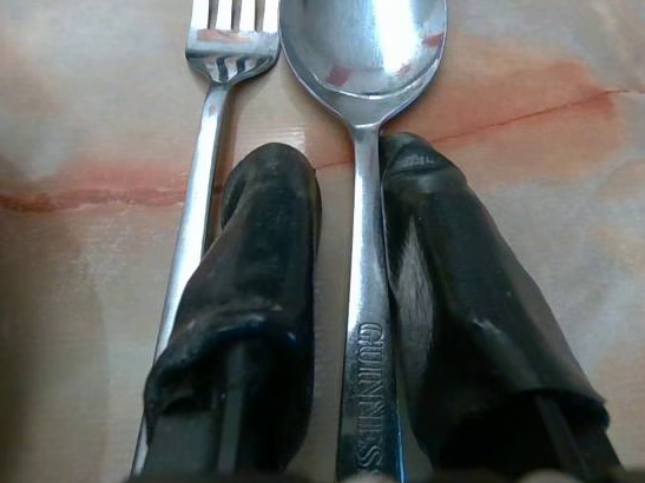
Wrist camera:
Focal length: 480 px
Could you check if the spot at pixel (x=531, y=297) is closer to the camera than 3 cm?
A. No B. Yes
A
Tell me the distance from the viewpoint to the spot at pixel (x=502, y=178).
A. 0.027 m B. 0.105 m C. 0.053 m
B
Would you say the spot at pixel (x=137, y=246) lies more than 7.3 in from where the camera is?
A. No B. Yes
A
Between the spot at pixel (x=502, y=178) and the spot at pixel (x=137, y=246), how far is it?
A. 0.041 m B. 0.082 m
B
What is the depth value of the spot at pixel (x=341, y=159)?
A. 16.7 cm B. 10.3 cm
B
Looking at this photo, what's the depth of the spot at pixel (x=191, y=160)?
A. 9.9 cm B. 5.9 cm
A
